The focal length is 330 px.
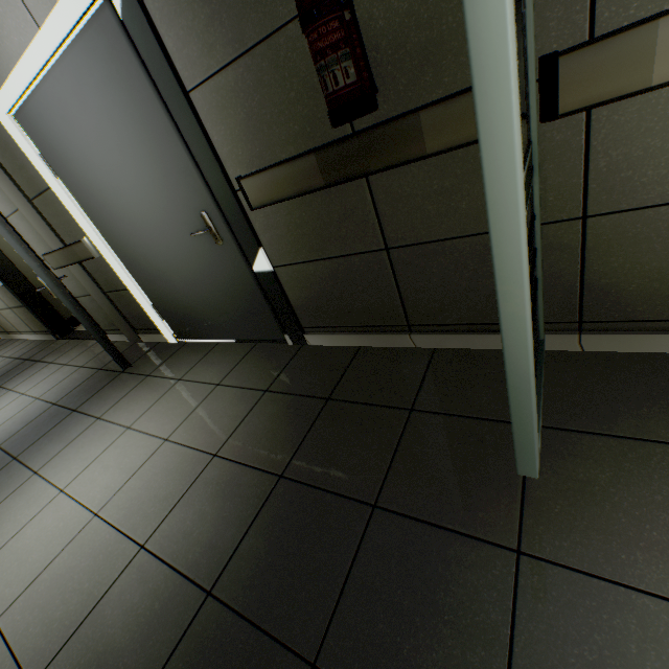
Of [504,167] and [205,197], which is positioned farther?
[205,197]

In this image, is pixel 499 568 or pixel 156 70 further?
pixel 156 70

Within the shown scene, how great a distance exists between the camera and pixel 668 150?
106cm

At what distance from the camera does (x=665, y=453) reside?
1.12 metres

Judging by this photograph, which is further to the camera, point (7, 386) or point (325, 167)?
point (7, 386)

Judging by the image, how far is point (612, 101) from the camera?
40.1 inches

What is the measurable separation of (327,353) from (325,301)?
377 mm

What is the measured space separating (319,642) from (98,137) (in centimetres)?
287

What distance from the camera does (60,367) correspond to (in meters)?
4.15

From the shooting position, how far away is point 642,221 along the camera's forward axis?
1196 millimetres

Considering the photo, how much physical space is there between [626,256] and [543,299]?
1.05 ft

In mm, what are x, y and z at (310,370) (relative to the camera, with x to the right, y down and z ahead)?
(-156, 239, 2217)

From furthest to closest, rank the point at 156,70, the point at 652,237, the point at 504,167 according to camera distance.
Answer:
the point at 156,70
the point at 652,237
the point at 504,167

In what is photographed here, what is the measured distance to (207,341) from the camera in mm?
3193

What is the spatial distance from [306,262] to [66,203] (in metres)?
2.27

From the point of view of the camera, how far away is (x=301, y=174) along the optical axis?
1626 millimetres

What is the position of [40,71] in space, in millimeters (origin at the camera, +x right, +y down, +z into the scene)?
(-1765, -1576, 2006)

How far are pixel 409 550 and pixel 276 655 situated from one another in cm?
52

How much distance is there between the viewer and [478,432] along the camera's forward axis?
56.1 inches

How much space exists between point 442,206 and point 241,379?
1739 mm

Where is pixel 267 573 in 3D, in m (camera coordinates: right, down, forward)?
(-0.25, 0.90, 1.26)

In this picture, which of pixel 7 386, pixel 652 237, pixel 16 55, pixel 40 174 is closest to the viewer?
pixel 652 237

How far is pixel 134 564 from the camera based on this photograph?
1.49 meters
